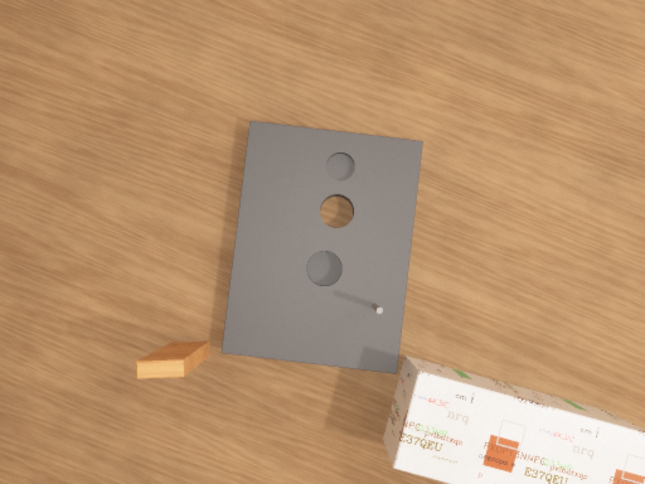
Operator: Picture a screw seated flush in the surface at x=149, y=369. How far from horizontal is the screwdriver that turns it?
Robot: 90°
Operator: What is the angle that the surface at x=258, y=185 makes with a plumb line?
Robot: 90°
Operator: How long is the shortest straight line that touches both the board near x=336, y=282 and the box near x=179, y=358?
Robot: 10 mm
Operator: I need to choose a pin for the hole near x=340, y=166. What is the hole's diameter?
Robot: 20 mm
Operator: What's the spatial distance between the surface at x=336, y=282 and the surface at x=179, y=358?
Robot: 119 mm
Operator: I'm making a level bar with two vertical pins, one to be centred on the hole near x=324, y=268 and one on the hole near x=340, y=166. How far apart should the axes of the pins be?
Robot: 72 mm
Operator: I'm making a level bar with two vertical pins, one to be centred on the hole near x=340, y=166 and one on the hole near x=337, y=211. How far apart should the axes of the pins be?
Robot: 31 mm
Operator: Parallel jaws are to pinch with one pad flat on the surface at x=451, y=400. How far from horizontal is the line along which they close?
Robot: 90°
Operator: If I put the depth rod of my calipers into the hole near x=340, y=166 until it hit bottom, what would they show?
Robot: 5 mm
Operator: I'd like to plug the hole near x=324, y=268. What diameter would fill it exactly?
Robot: 25 mm
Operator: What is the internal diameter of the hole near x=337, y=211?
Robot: 24 mm
